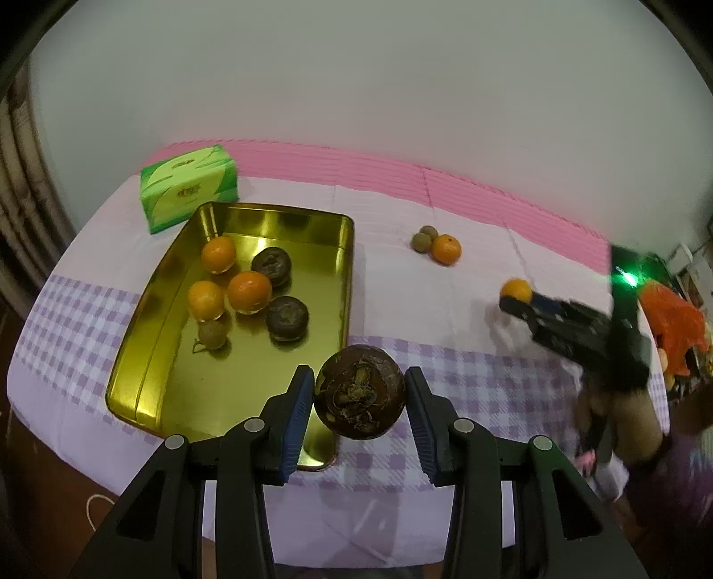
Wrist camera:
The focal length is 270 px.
Is the distance from the camera to the spot at pixel (x=463, y=426) greater than the distance to the spot at pixel (x=388, y=141)? -> no
How far does the camera sit from the spot at pixel (x=154, y=301) in millimetres? Roughly is fine. -> 194 mm
How far back from the lens is the spot at pixel (x=406, y=279) in millimetres? Roughly is fine. -> 303 mm
